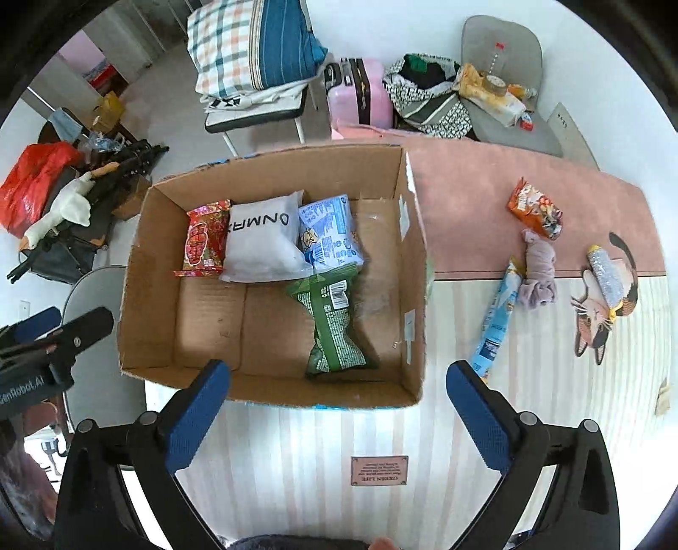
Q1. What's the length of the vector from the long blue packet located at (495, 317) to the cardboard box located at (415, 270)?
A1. approx. 5.2 inches

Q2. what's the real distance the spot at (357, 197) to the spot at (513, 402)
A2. approx. 13.3 inches

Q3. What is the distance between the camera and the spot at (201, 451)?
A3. approx. 11.3 inches

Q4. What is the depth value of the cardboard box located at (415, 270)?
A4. approx. 8.8 inches

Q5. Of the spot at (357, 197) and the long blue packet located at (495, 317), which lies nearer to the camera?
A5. the long blue packet located at (495, 317)

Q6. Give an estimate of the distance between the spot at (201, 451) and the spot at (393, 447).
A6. approx. 10.6 inches

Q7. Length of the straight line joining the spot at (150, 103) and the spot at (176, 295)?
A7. approx. 108.7 inches

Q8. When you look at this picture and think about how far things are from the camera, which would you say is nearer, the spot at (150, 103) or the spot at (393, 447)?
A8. the spot at (393, 447)

